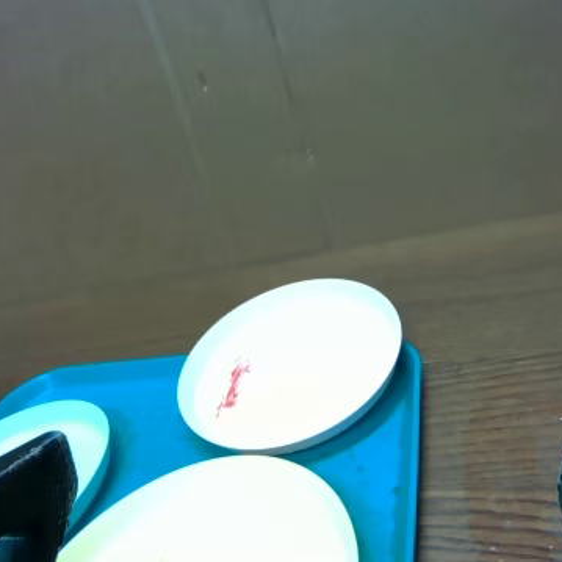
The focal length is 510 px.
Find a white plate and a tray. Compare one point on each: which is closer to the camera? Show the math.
White plate: at (285, 373), depth: about 42.1 cm
Tray: at (367, 461), depth: about 32.4 cm
Comparison: 32.4 < 42.1
Answer: tray
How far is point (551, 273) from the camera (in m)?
0.461
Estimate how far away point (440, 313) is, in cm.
45.3
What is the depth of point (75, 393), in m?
0.502
